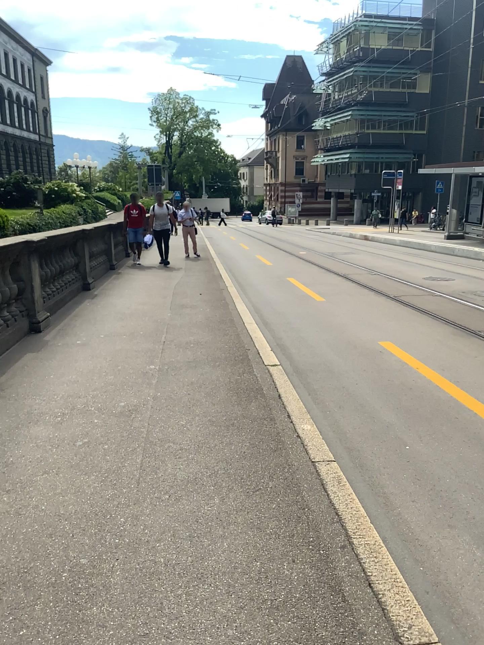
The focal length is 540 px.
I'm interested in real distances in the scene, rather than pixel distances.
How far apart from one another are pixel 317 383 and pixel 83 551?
2665mm

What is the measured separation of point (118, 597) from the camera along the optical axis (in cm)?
199

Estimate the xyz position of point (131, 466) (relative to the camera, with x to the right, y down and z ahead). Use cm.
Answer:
(-60, 82, 293)

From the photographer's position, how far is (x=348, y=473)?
309 cm

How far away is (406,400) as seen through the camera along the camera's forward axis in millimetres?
4172

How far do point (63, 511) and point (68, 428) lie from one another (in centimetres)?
92

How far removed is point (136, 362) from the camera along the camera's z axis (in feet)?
15.3

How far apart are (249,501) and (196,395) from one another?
55.6 inches

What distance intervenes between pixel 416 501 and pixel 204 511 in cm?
114

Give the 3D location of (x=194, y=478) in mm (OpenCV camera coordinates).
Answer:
(-247, 861, 2836)

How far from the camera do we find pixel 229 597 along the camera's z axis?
79.1 inches

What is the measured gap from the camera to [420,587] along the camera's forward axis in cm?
222

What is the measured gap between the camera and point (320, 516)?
2.52m

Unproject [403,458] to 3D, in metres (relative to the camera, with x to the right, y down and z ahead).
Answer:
(1.00, 0.88, 3.30)

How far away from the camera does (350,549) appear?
229cm

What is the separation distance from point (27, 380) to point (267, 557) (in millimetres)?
2732

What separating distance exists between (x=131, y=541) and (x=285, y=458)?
108cm

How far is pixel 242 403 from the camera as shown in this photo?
12.6ft
